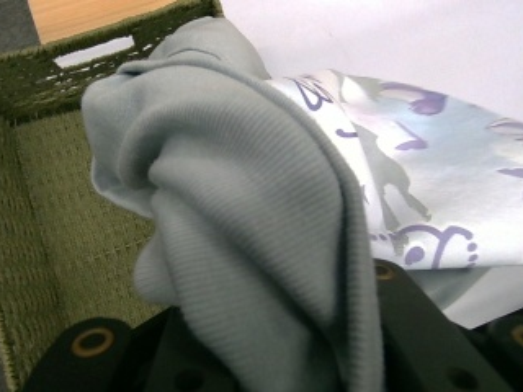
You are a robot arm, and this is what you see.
| the shirt seen at (252, 213) depth (from camera) (inches) | 2.5 |
| closest between the surface at (118, 305) and the surface at (242, 260) | surface at (242, 260) |
| the surface at (51, 125) camera distance (inches) | 15.5 |
| farther from lens, the surface at (375, 22) or the surface at (497, 215) | surface at (375, 22) |
| the surface at (232, 314) depth (inches) | 2.5 |
